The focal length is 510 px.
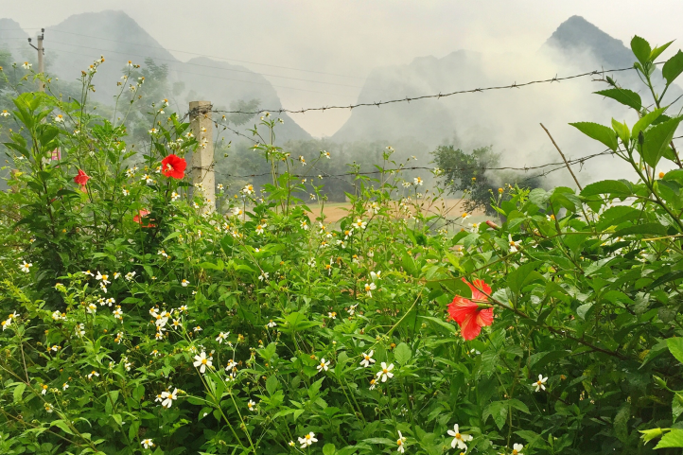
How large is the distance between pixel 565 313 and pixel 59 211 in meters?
1.81

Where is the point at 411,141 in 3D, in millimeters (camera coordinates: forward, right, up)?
(11311, 1566, 1939)

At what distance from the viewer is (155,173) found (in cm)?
230

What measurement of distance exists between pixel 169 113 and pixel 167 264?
1.06 meters

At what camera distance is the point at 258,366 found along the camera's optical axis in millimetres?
1357

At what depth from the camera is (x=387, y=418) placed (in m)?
1.13

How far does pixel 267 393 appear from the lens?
1343 millimetres

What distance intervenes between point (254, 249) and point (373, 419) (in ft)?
2.26

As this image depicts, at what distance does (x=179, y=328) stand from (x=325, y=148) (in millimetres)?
1260

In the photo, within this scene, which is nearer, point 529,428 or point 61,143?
point 529,428

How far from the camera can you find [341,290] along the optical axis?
177 cm

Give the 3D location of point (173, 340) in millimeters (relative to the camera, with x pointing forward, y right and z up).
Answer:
(1729, -569, -381)

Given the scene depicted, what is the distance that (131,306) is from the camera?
1.94 meters

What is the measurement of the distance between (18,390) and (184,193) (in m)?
1.22

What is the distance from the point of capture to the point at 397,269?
180 cm

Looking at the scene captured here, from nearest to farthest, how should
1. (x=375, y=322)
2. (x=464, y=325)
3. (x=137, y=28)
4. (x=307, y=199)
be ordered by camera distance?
(x=464, y=325) < (x=375, y=322) < (x=307, y=199) < (x=137, y=28)

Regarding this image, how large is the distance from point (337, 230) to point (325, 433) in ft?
3.33

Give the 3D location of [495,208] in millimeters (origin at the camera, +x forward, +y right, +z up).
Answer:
(1110, 340, 42)

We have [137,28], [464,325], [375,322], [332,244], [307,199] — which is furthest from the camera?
[137,28]

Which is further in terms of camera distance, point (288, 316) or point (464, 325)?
point (288, 316)

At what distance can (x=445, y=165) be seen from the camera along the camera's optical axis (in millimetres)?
9741

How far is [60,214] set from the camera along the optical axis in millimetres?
1948
